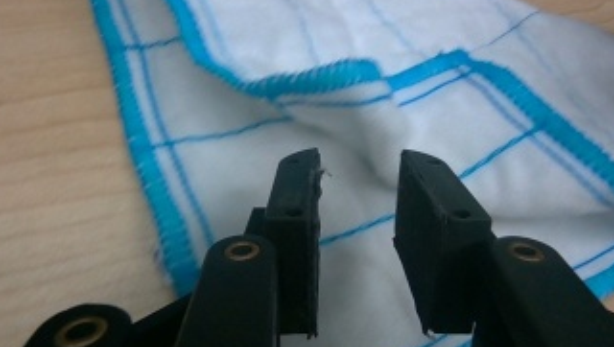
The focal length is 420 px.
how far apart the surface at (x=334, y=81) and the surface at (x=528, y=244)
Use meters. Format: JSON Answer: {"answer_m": 0.081}
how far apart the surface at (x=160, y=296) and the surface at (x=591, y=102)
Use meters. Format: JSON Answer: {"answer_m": 0.187}
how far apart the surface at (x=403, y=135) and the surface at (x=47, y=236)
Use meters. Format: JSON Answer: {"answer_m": 0.110}
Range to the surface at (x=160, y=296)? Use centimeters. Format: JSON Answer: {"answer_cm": 11.4}
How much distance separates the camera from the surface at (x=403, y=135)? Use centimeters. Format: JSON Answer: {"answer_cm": 13.7}
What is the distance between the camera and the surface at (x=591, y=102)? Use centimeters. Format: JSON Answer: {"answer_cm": 17.6}
